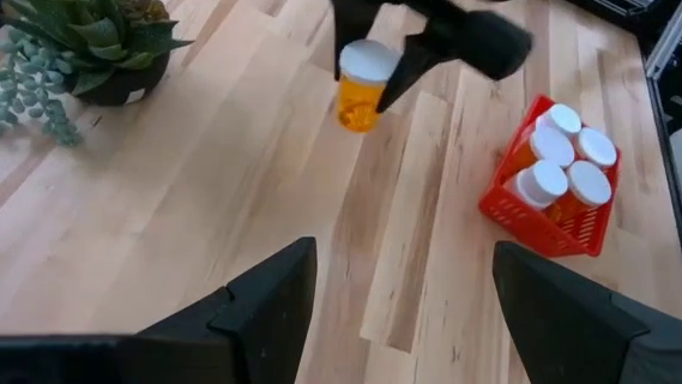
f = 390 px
How wide should I open the fingers to get around the pill bottle at column 368, row 59 in cm? No need to be exact. Don't use digits.
=> Three centimetres.
How long is the pill bottle at column 368, row 59 physically in cm? No need to be exact. Don't use digits.
=> Seven centimetres.
Quick one: depth of the small potted plant in cm? No need to be exact. Don't use digits.
=> Twenty-five centimetres.
Give me the range from the camera to the pill bottle at column 368, row 59. Answer in cm. No need to be exact. Don't use digits.
=> Twenty-nine centimetres.
